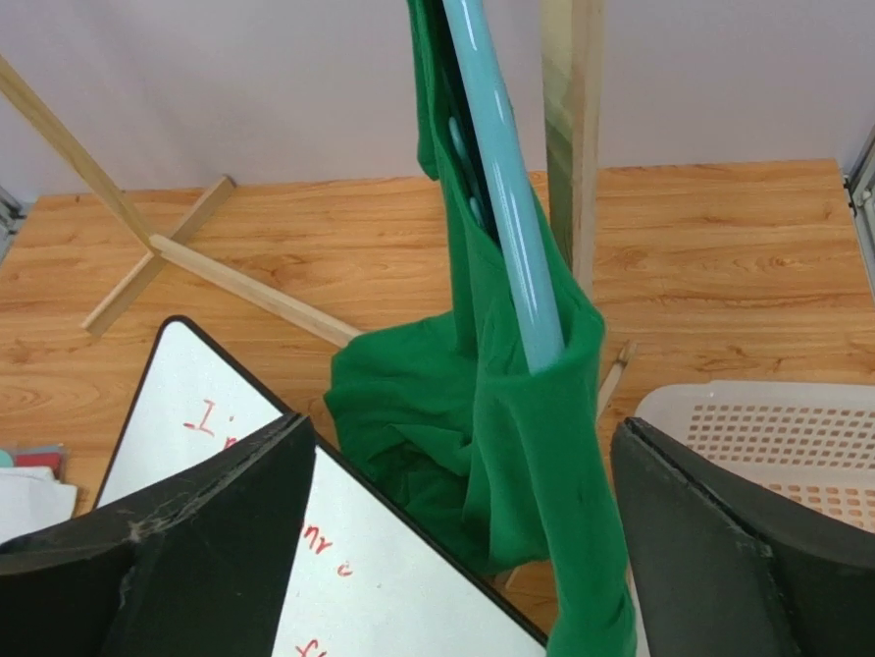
I'm aiming for the whiteboard near x=399, y=634: left or right from here?

left

if the hand moves 2 inches straight ahead, does it still fall short of the whiteboard near x=399, y=634

no

